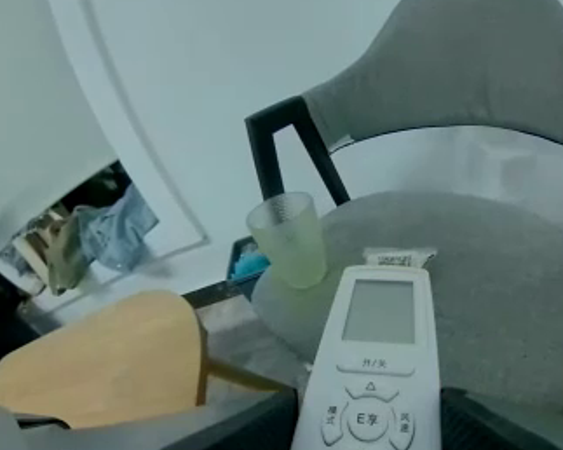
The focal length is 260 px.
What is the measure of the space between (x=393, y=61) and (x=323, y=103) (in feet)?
0.485

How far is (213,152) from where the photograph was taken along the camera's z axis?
778mm

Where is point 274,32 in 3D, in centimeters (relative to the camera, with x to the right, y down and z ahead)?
(-4.3, -46.9, 60.7)

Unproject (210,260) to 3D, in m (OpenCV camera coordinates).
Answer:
(-0.259, 0.124, 0.986)

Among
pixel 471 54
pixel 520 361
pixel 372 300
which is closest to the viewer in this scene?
pixel 372 300

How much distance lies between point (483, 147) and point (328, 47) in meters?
0.478

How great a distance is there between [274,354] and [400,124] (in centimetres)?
74.2

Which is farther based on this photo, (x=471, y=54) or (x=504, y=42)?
(x=471, y=54)

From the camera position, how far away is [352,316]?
4.30 inches

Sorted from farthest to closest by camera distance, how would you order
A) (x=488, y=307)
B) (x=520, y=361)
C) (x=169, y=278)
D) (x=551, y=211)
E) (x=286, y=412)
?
(x=169, y=278) → (x=551, y=211) → (x=488, y=307) → (x=520, y=361) → (x=286, y=412)

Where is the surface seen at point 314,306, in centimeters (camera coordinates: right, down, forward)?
(3.5, 9.3, 29.7)

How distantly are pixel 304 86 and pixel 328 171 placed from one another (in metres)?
0.318

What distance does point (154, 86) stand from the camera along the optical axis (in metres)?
0.687

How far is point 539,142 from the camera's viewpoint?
0.427 metres

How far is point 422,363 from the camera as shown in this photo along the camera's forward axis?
0.084 metres

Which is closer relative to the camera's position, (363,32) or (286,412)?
(286,412)

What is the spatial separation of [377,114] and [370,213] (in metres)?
0.191

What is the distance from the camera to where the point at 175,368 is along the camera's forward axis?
30.2cm

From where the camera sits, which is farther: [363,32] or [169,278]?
[169,278]

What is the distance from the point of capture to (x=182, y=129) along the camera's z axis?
29.41 inches

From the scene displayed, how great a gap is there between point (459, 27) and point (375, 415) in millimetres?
538

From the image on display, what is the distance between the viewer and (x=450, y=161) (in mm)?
728

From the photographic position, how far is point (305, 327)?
0.916 ft
